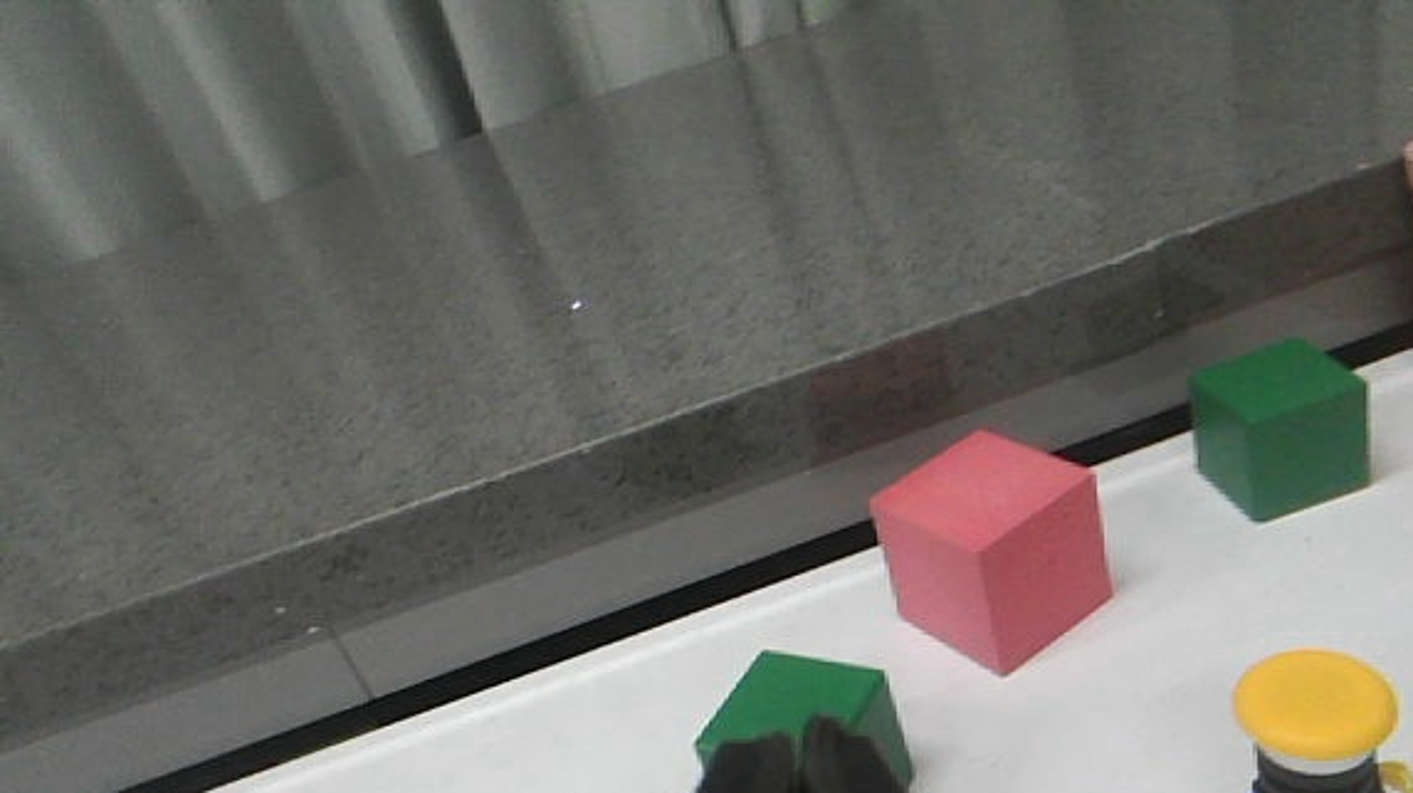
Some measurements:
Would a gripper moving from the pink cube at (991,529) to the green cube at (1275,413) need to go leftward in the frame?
no

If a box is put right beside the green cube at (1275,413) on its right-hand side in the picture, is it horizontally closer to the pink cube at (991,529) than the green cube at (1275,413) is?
no

